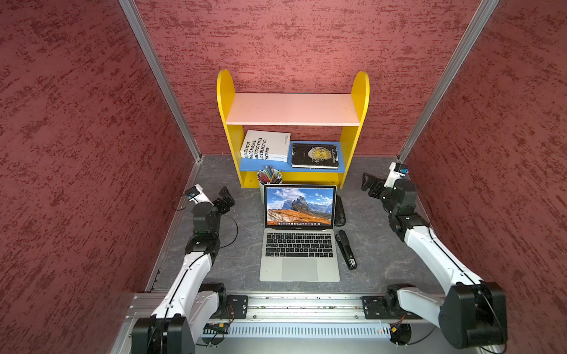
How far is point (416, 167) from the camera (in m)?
1.143
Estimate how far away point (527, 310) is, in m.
0.610
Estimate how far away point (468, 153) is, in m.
0.812
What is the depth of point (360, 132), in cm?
80.6
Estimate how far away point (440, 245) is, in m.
0.519
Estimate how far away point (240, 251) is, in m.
0.887
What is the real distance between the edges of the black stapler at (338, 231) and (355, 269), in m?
0.151
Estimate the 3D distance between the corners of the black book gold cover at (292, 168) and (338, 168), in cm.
20.9
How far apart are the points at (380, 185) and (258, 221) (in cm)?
54.4
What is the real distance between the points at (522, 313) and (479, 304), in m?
0.354
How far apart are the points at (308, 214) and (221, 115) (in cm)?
52.5
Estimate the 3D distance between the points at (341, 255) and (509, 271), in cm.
51.4
